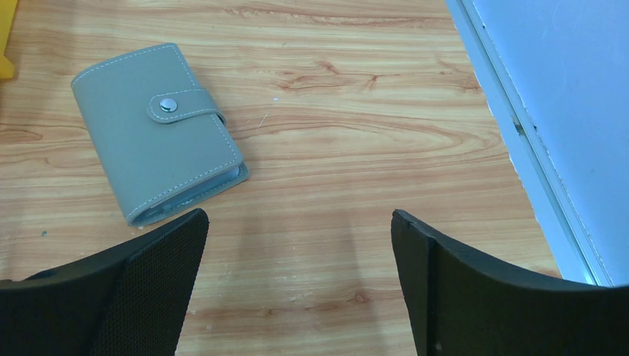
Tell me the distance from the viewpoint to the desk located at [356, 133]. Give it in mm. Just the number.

244

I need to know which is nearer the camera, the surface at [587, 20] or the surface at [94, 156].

surface at [94, 156]

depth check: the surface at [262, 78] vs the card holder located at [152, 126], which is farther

surface at [262, 78]

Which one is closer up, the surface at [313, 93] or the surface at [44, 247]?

surface at [44, 247]

